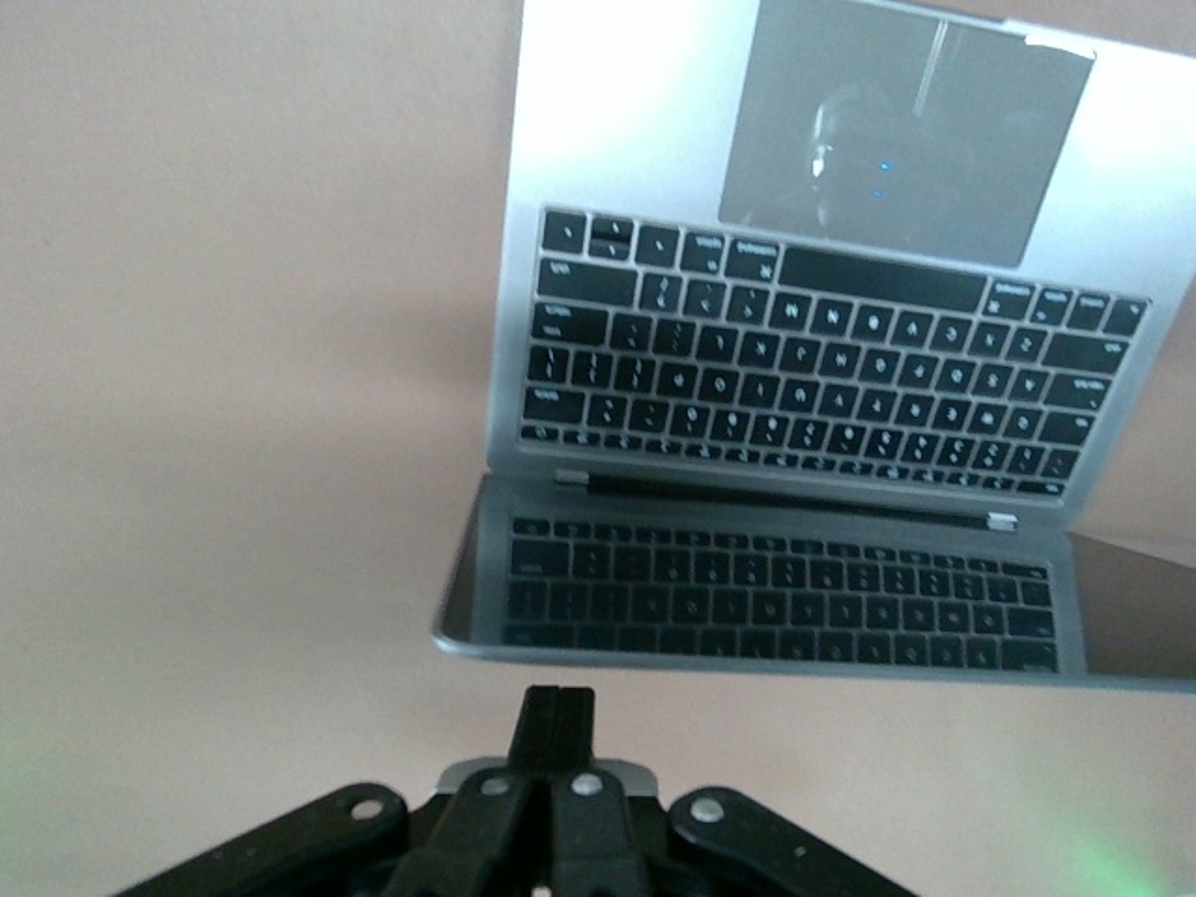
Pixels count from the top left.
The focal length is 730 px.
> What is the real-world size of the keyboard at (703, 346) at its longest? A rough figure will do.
around 272 millimeters
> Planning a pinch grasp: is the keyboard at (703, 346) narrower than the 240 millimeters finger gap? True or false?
true
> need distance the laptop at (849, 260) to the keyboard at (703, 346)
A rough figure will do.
around 70 millimeters
